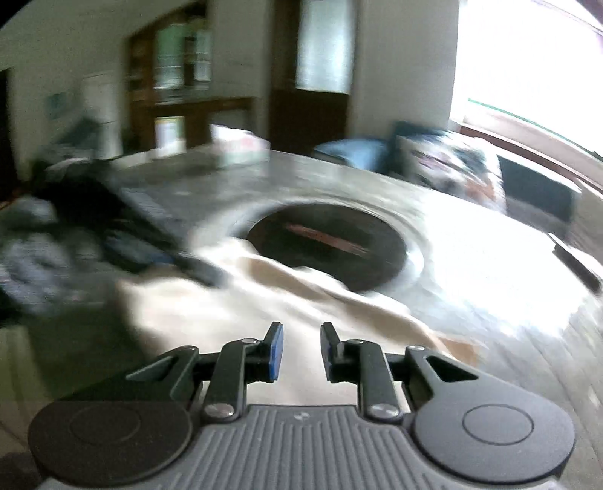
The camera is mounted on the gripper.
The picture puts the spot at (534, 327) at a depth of 23.2 centimeters.
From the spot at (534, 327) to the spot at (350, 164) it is 120.5 centimeters.
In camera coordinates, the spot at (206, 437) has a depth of 4.5 centimeters.
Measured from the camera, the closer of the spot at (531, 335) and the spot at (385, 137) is the spot at (531, 335).
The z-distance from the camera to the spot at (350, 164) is 130.6 centimeters.
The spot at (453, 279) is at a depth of 30.0 centimeters.
